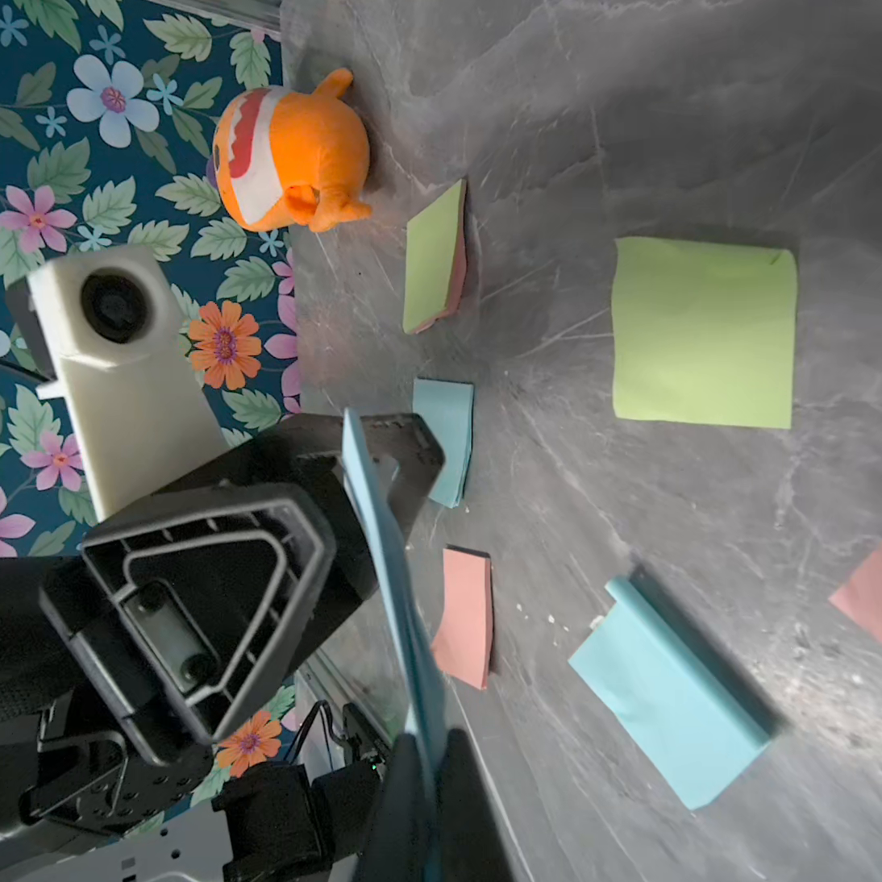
1. If this image were projected onto a thin screen and watched from in front of the screen, would the green page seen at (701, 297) appear to the right or left of the green note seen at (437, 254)?
right
2. Does the green page lie within pixel columns width / 2 to width?
yes
